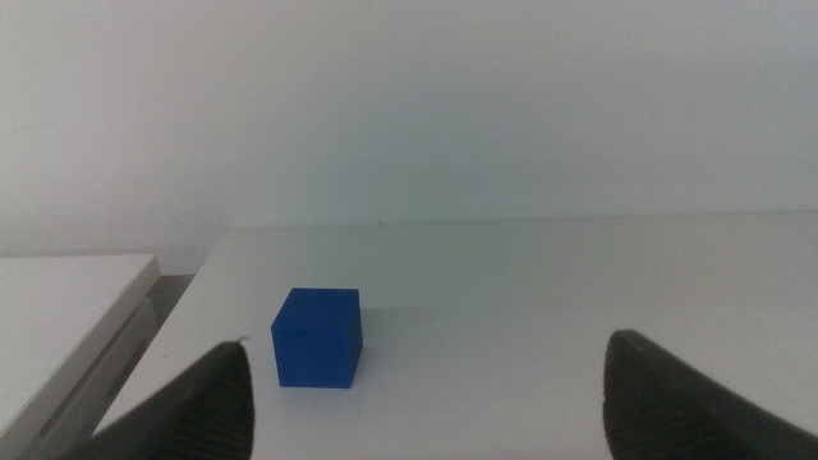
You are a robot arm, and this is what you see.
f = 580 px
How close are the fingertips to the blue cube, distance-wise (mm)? 277
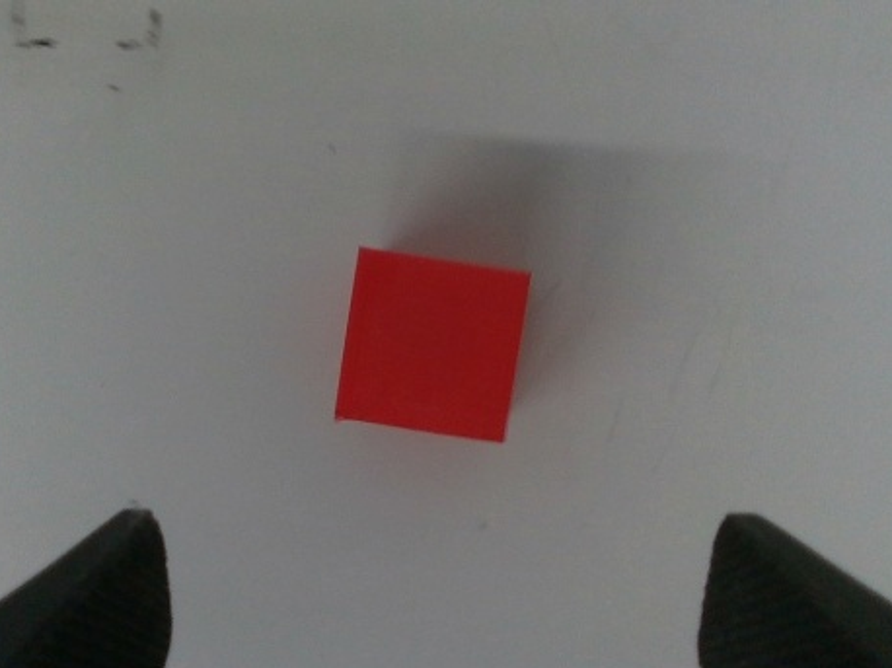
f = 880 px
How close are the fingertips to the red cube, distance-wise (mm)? 138
